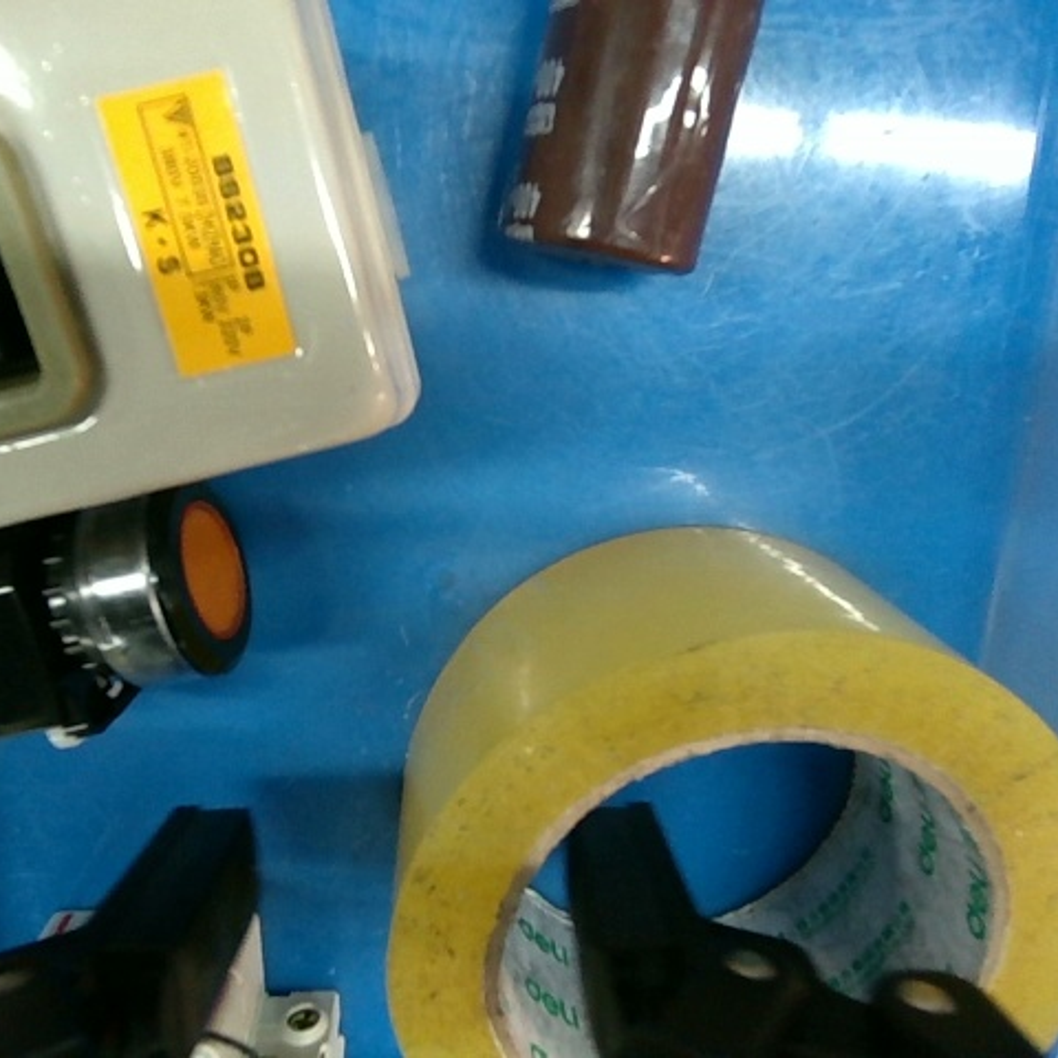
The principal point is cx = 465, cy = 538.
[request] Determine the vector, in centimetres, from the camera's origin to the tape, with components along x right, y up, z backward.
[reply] (5.8, -4.9, -17.7)
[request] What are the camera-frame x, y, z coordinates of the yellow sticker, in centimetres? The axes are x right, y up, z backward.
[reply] (-2.9, 3.5, -9.5)
